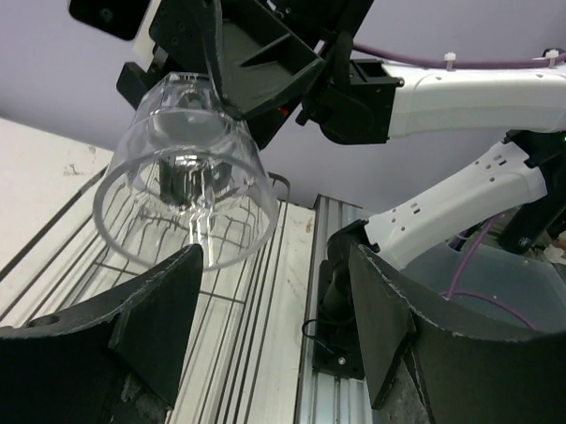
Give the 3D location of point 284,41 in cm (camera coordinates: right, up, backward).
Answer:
(0.1, 9.1, -19.4)

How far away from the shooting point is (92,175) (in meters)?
0.652

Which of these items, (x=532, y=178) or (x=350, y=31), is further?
(x=532, y=178)

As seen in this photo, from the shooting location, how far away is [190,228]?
0.145 metres

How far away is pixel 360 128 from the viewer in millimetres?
302

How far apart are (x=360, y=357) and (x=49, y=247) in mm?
449

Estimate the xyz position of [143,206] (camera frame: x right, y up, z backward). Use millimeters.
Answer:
(-52, 2, -138)

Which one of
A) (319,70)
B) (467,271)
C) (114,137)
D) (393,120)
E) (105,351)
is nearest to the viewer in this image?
(105,351)

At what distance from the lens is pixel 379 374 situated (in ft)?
0.344

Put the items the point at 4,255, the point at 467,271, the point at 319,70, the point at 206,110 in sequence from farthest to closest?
the point at 467,271
the point at 4,255
the point at 319,70
the point at 206,110

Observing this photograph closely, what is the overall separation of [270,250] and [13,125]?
0.549 meters

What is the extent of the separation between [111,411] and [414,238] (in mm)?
394

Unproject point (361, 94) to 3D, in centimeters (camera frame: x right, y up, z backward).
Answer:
(6.3, 9.5, -29.1)

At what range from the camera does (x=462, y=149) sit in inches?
26.79

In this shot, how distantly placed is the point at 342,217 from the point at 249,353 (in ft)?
1.189

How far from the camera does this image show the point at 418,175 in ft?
2.375

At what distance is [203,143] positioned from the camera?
0.121 metres

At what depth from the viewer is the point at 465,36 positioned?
56.8 cm

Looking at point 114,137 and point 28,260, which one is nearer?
point 28,260

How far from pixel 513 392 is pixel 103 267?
53.7cm

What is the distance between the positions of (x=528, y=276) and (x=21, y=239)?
0.909 meters

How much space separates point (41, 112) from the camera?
755mm
